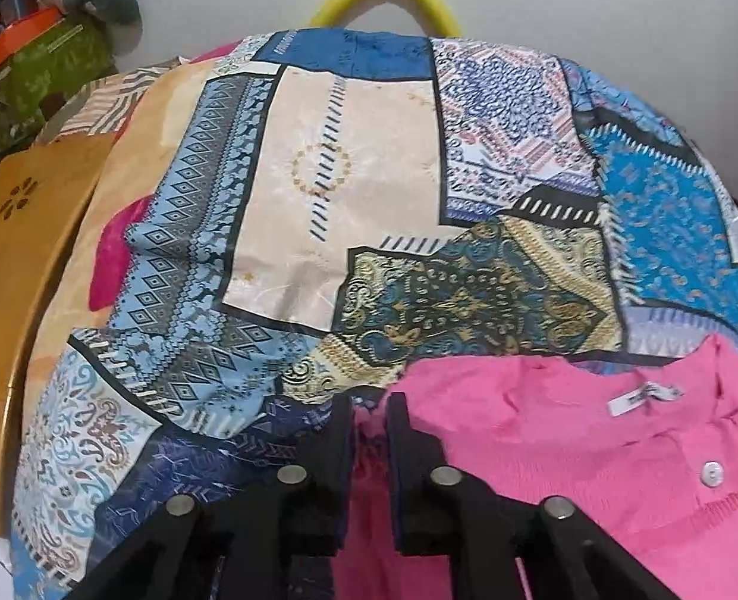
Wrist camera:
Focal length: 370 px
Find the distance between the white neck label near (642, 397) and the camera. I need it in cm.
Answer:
17.0 cm
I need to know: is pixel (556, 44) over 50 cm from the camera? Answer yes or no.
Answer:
Yes
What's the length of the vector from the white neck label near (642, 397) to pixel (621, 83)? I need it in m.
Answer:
1.402 m
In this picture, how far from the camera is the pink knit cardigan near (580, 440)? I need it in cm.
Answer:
15.6 cm
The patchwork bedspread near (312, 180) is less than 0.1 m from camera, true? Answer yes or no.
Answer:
No
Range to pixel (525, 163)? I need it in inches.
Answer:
12.3 in
